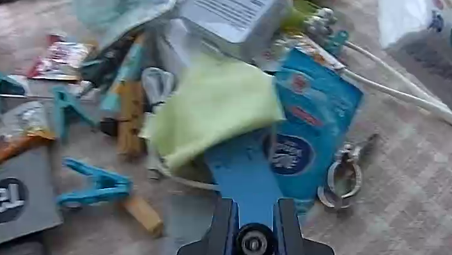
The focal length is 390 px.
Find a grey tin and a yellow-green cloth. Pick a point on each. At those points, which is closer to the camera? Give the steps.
Grey tin: pixel (236, 6), depth: about 28.8 cm
Yellow-green cloth: pixel (214, 109), depth: about 24.8 cm
Comparison: 24.8 < 28.8
Answer: yellow-green cloth
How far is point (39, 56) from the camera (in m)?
0.339
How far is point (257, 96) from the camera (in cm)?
24.2
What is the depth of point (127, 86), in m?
0.282
